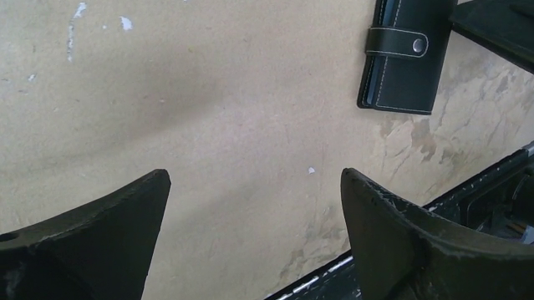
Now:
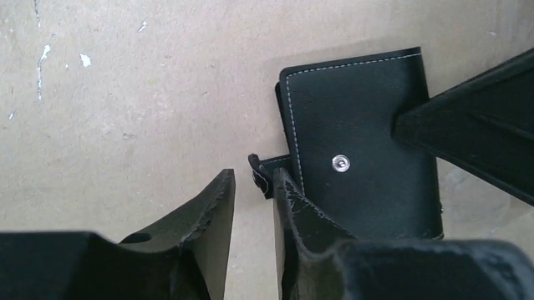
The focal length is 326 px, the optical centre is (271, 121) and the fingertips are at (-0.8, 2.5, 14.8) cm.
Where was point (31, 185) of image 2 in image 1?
[53, 153]
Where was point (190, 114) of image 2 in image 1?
[223, 81]
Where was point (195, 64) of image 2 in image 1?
[231, 37]
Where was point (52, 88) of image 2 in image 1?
[85, 50]
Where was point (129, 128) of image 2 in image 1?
[166, 92]
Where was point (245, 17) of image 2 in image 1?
[274, 1]
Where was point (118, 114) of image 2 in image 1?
[156, 79]
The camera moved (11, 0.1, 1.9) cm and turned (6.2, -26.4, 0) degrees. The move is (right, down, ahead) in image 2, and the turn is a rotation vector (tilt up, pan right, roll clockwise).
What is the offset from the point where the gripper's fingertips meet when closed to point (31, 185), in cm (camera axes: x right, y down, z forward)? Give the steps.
In image 1: (53, 153)
Lens distortion: small
Corrected for the turn = (53, 153) rotated by (-6.2, 26.4, 0) degrees = (227, 181)
Disparity in x = 227 − 31 = 196 px
Pixels from centre = 227 − 271 = -44 px
Depth = (focal length × move right − pixels from centre × move ahead) / disparity = (326 × 11 − (-44) × 1.9) / 196 = (3586 − (-83.6)) / 196 = 3669.6 / 196 = 18.7 cm
Right of the camera ≈ -14.0 cm
Down from the camera ≈ 3.7 cm
From the fingertips = (right, down, depth) − fingertips = (-14.0, 3.7, 18.7) − (-0.8, 2.5, 14.8) = (-13.2, 1.2, 3.9) cm
Between the fingers? no
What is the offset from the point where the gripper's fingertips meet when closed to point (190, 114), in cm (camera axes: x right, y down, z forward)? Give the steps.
In image 1: (223, 81)
Lens distortion: small
Corrected for the turn = (223, 81) rotated by (-6.2, 26.4, 0) degrees = (377, 116)
Disparity in x = 377 − 190 = 187 px
Pixels from centre = 377 − 271 = 106 px
Depth = (focal length × move right − pixels from centre × move ahead) / disparity = (326 × 11 − 106 × 1.9) / 187 = (3586 − 201.4) / 187 = 3384.6 / 187 = 18.1 cm
Right of the camera = (x − centre x) × depth / focal length = (190 − 271) × 18.1 / 326 = -4.5 cm
Down from the camera = (y − centre y) × depth / focal length = (114 − 121) × 18.1 / 326 = -0.4 cm
From the fingertips = (right, down, depth) − fingertips = (-4.5, -0.4, 18.1) − (-0.8, 2.5, 14.8) = (-3.7, -2.9, 3.3) cm
Between the fingers? no
